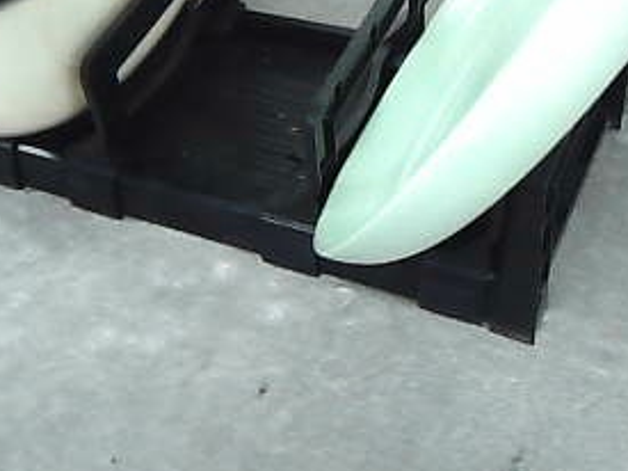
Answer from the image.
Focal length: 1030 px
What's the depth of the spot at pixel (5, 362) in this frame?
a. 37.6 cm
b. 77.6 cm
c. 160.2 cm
a. 37.6 cm
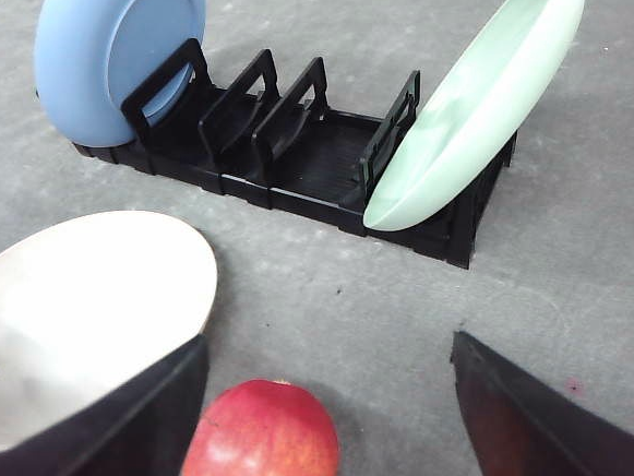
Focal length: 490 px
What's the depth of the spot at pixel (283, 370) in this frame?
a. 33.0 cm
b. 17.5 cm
a. 33.0 cm
